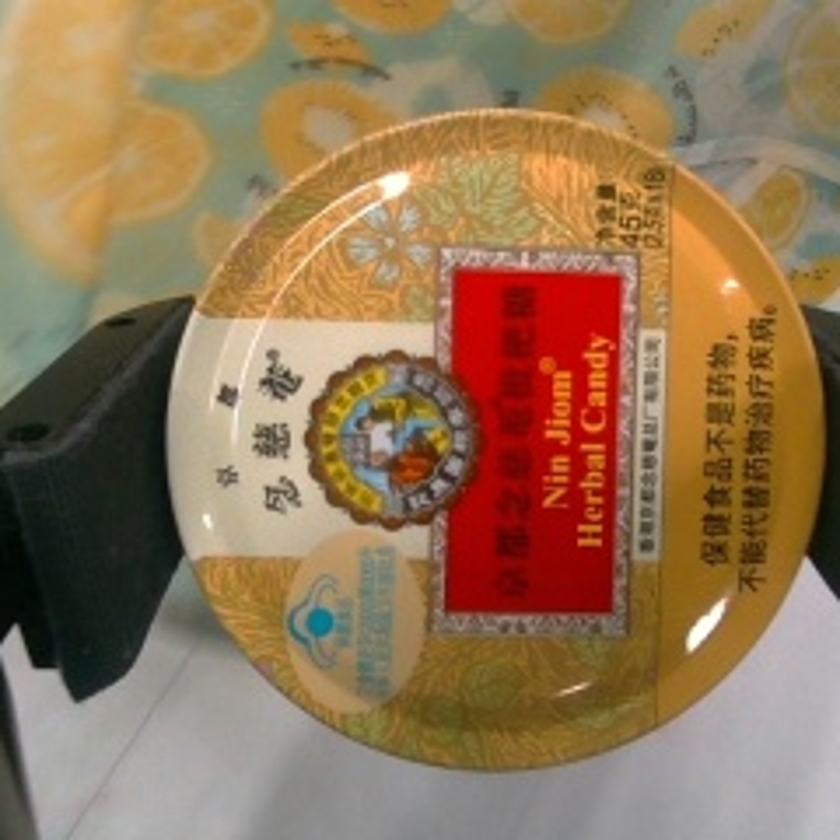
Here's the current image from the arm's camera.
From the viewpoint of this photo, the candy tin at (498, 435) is 7 centimetres away.
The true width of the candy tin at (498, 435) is 6 centimetres.
